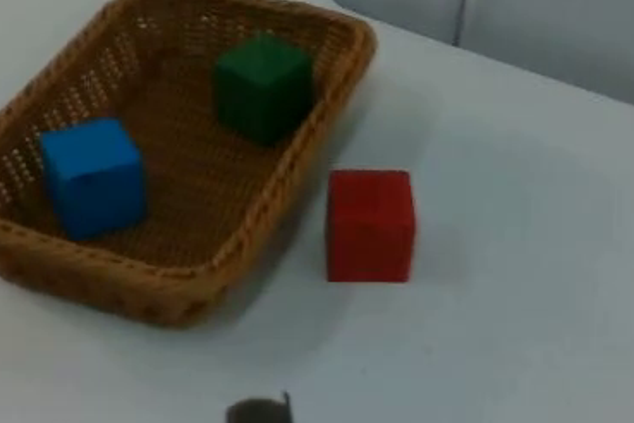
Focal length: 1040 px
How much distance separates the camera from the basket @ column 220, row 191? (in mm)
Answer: The distance from the camera to the basket @ column 220, row 191 is 678 mm.
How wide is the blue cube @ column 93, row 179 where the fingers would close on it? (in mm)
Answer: The physical width of the blue cube @ column 93, row 179 comes out to 62 mm.
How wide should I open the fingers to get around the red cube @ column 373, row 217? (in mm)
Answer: Side to side, the width of the red cube @ column 373, row 217 is about 50 mm.
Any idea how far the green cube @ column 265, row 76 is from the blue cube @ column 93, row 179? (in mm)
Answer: As the crow flies, the green cube @ column 265, row 76 to the blue cube @ column 93, row 179 is 142 mm.
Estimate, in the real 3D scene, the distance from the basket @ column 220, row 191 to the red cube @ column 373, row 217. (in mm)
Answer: Taking depth into account, the basket @ column 220, row 191 and the red cube @ column 373, row 217 are 119 mm apart.
